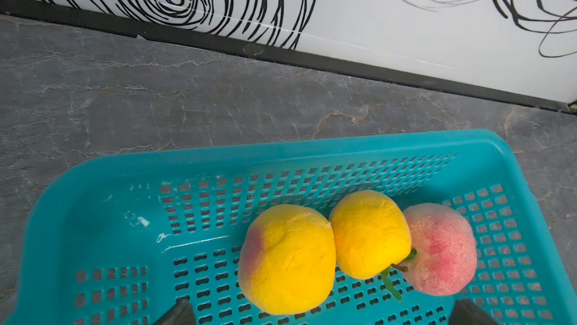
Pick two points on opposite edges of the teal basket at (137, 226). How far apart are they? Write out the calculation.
Actual size ≈ 35.9 cm
Opposite edges: (21, 268), (561, 264)
Size in pixels = √((561 - 21)² + (268 - 264)²) = 540 px
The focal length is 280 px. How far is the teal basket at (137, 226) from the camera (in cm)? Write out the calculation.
Depth = focal length × actual size / size in pixels = 280 × 35.9 / 540 = 18.6 cm
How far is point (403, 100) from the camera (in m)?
0.389
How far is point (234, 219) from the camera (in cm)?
23.3
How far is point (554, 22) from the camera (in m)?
0.392
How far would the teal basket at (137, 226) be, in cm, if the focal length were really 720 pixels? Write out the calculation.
Depth = focal length × actual size / size in pixels = 720 × 35.9 / 540 = 47.9 cm
